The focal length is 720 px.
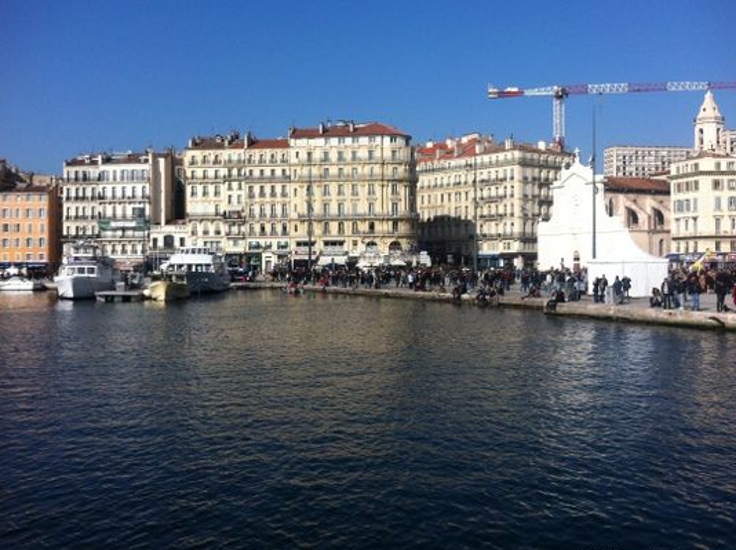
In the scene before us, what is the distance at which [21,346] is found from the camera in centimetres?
2860

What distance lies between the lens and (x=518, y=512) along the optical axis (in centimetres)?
1073

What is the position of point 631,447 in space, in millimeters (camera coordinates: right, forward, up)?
(4979, 13580, -3250)

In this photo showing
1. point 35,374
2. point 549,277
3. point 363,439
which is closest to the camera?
point 363,439

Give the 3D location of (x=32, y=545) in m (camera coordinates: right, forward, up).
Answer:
(-4.53, 10.07, -3.65)

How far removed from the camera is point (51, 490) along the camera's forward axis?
474 inches

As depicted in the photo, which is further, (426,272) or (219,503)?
(426,272)

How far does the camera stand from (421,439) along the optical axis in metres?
14.5

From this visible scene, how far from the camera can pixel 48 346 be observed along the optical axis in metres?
28.6

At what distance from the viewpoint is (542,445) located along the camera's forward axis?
13.8 meters

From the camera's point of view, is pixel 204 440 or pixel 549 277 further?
pixel 549 277

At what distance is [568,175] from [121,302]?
118ft

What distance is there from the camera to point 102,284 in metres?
63.2

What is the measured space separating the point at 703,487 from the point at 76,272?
58.0 meters

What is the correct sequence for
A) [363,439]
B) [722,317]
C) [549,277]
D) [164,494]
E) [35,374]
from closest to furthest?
[164,494]
[363,439]
[35,374]
[722,317]
[549,277]

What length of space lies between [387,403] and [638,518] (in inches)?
312

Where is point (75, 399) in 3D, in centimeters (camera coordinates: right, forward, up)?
(-737, 1863, -312)

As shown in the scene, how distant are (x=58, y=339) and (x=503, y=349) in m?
18.5

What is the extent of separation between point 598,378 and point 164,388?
12.0 meters

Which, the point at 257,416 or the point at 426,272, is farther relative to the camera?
the point at 426,272

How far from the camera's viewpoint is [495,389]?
1877cm

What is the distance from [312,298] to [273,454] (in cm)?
4503

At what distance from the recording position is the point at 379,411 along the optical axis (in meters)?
16.7
